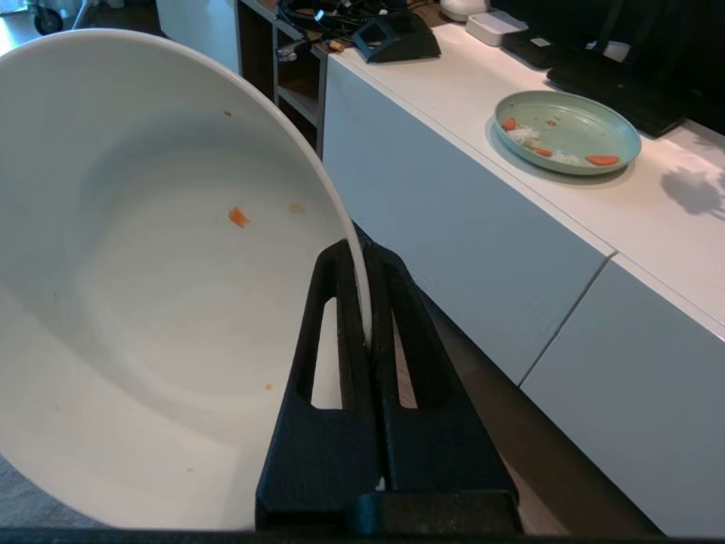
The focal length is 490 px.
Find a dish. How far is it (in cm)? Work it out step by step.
Position in the image: (568, 133)
Edge pixels: (494, 115), (639, 151)
Apparent span = sqrt((639 - 494)^2 + (151 - 115)^2) = 149 px
Actual span: about 19.7 cm
Distance = focal length * actual span / apparent span = 490 * 19.7 / 149 = 64.8 cm
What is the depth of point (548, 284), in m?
0.636
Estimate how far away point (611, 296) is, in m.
0.560
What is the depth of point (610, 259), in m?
0.548
